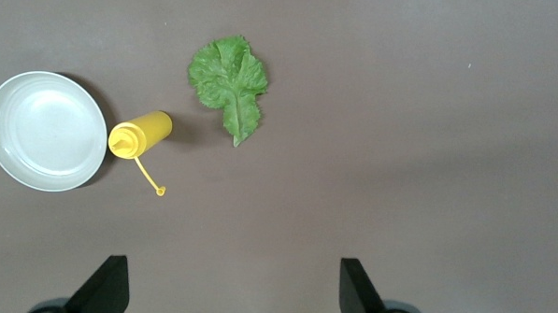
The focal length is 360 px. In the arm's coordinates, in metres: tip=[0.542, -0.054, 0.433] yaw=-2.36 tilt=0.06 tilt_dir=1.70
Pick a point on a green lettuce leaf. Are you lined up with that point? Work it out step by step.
Green lettuce leaf: at (228, 78)
Spot straight below the gripper: (262, 126)
Error right in the picture ≈ -0.052 m
Error up in the picture ≈ 0.080 m
Picture right, in the arm's axes = (cos(yaw), sin(yaw)) = (cos(-2.36), sin(-2.36)) = (-0.710, -0.704)
Picture up, in the arm's axes = (-sin(yaw), cos(yaw)) = (0.704, -0.710)
Move = error right · picture right + error up · picture up = -0.052 · (-0.710, -0.704) + 0.080 · (0.704, -0.710) = (0.093, -0.020) m
Goal = tip + move = (0.542, -0.054) + (0.093, -0.020) = (0.635, -0.074) m
Distance to move = √(0.093² + (-0.020)²) = 0.095 m
Lined up (within 0.02 m)? 0.095 ≥ 0.02, so no
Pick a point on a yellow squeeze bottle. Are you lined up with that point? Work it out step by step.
Yellow squeeze bottle: at (133, 137)
Spot straight below the gripper: (262, 126)
Error right in the picture ≈ -0.161 m
Error up in the picture ≈ 0.007 m, after correcting for the viewing angle (in raw pixels, the point is below the landing spot)
Picture right, in the arm's axes = (cos(yaw), sin(yaw)) = (cos(-2.36), sin(-2.36)) = (-0.710, -0.704)
Picture up, in the arm's axes = (-sin(yaw), cos(yaw)) = (0.704, -0.710)
Move = error right · picture right + error up · picture up = -0.161 · (-0.710, -0.704) + 0.007 · (0.704, -0.710) = (0.119, 0.108) m
Goal = tip + move = (0.542, -0.054) + (0.119, 0.108) = (0.661, 0.054) m
Distance to move = √(0.119² + 0.108²) = 0.161 m
Lined up (within 0.02 m)? 0.161 ≥ 0.02, so no
